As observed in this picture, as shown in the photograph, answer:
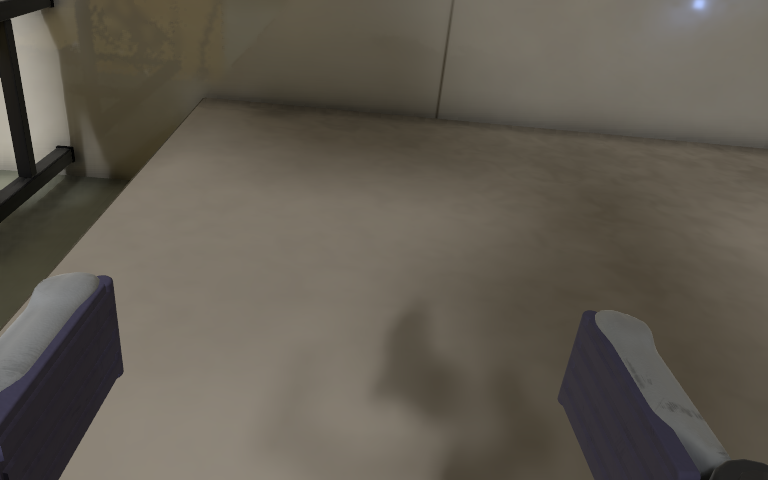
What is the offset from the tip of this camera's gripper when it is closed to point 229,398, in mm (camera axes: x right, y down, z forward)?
(-77, 65, 205)

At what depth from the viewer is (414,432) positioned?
13.04 inches

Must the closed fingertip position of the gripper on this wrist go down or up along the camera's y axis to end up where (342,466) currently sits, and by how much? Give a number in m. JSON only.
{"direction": "down", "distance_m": 0.090}

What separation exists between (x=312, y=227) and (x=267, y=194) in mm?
76

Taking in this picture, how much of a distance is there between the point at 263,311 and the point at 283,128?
15.26 inches

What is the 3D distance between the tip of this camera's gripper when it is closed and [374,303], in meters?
0.30

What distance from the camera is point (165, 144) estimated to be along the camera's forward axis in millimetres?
668

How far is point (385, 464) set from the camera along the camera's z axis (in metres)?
0.31

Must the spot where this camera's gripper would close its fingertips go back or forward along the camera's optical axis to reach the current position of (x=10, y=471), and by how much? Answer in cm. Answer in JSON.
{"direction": "back", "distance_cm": 4.3}

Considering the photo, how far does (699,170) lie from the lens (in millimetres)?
772

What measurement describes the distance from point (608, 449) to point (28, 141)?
0.80 m

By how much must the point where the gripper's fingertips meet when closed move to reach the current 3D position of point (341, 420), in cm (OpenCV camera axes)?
(-1.5, 7.5, 19.9)

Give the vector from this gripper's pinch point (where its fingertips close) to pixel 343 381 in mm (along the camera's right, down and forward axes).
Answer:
(-16, 61, 227)

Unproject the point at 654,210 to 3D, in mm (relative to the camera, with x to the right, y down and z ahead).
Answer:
(278, -30, 641)

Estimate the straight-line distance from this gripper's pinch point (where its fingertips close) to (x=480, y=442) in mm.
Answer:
221

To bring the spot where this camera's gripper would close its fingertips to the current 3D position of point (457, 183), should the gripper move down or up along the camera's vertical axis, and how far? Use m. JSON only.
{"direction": "up", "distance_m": 0.080}

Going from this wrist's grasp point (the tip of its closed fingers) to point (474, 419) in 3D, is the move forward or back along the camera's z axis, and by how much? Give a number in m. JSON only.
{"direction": "forward", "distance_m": 0.210}

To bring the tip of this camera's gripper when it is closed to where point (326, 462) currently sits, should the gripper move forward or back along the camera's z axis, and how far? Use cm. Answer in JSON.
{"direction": "forward", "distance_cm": 17.3}

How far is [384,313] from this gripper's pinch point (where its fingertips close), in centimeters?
29.4

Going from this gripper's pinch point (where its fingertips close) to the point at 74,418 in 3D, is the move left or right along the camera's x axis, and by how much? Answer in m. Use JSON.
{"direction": "left", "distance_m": 0.048}
